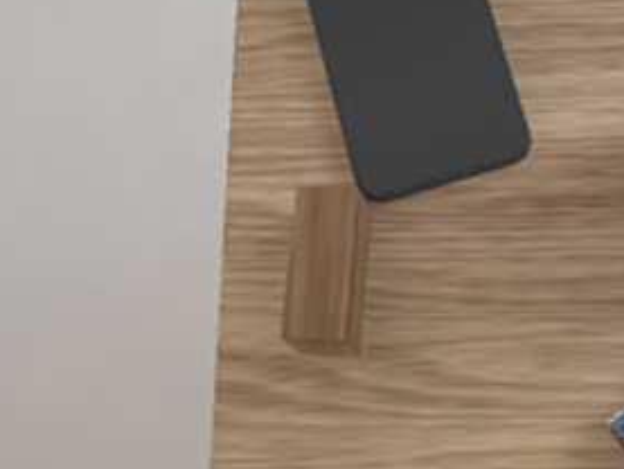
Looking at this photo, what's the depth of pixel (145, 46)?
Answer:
166.2 centimeters
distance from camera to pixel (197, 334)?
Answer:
153.4 centimeters
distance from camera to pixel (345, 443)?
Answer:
52.0 centimeters
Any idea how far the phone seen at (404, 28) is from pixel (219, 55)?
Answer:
109.6 centimeters
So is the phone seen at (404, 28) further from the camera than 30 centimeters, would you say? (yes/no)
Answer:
yes
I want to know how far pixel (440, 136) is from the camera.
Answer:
54.2 centimeters
